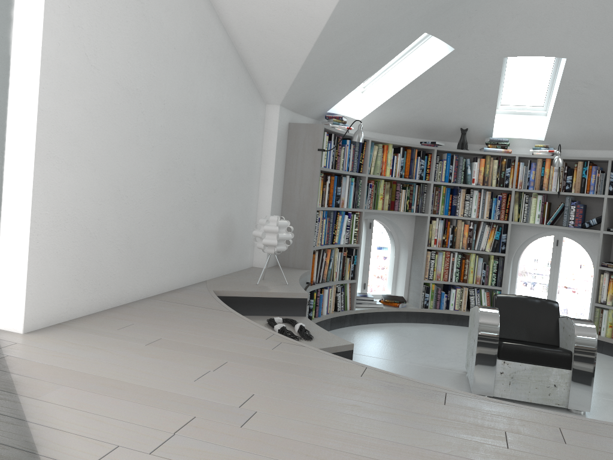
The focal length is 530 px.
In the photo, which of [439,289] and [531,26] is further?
[439,289]

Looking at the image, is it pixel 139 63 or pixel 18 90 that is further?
pixel 139 63

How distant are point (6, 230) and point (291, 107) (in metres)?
3.03

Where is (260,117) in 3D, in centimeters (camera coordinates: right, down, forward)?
(-41, -85, 468)

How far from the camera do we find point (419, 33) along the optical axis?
184 inches

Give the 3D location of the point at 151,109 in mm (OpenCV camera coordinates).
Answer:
(-910, -612, 3122)

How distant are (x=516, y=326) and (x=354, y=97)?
2.87 meters

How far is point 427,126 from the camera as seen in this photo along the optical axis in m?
6.20

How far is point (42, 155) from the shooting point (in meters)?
2.37

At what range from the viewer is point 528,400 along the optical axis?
3891 mm

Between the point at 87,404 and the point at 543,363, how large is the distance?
3.29m

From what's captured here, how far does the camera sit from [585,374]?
380 cm

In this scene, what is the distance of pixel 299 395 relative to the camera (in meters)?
1.95

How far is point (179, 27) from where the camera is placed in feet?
10.9

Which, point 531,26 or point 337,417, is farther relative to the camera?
point 531,26

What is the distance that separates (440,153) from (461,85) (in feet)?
3.38

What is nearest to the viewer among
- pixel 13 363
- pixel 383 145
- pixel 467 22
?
pixel 13 363

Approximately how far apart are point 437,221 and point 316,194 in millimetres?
1929

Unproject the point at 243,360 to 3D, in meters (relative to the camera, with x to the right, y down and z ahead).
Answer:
(-0.27, 0.63, 2.27)

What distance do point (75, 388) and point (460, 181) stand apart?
5153mm

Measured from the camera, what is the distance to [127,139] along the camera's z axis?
2936mm

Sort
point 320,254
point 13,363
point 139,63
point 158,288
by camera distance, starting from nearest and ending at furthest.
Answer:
point 13,363
point 139,63
point 158,288
point 320,254

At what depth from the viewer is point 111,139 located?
9.21 ft
